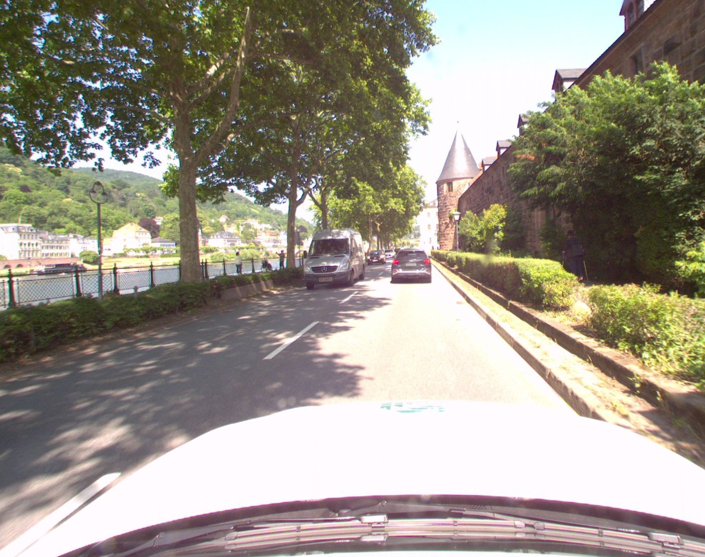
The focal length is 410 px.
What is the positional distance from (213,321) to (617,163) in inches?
436

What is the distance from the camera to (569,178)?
36.6 feet

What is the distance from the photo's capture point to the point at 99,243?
550 inches

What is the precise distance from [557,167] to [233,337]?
9.78m

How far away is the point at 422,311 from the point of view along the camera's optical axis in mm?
9888

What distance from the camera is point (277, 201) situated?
1718 inches

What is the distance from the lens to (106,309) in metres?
9.13

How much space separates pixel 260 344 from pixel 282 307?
5128mm

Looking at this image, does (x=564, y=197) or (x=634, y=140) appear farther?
(x=564, y=197)

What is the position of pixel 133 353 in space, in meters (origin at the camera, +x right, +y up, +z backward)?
(-3.58, -1.21, -7.46)

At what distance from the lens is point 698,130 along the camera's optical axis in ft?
24.1

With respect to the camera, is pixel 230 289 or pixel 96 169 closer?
pixel 230 289

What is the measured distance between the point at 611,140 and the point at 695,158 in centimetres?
203

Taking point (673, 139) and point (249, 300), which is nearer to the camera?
point (673, 139)

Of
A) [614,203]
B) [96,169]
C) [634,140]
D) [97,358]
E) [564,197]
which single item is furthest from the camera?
[96,169]

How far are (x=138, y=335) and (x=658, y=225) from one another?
39.6ft

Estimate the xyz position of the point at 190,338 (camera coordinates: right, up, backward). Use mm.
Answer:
(-3019, -1109, -8384)

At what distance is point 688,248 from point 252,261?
29875 millimetres

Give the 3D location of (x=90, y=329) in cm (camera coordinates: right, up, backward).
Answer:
(-490, -92, -862)

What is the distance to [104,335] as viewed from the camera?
892 cm

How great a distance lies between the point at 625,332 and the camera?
13.9ft

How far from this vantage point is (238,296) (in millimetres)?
14978

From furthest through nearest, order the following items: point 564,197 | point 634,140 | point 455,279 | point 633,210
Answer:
point 455,279 > point 564,197 > point 633,210 > point 634,140
